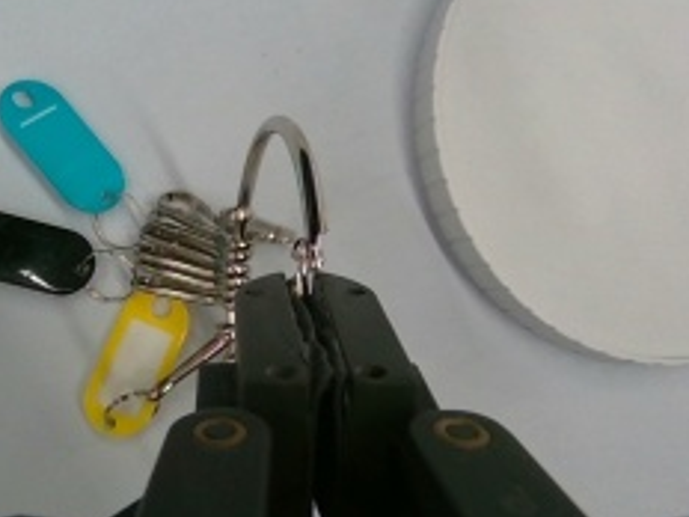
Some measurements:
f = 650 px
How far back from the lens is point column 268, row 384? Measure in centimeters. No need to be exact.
Estimated at 8 centimeters.
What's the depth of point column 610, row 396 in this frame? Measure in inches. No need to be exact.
It's about 10 inches away.
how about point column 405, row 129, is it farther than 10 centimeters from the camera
yes
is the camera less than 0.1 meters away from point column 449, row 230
no
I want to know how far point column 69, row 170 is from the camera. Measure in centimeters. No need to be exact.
It's roughly 19 centimeters from the lens.
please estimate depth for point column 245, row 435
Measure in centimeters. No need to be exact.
About 7 centimeters from the camera.
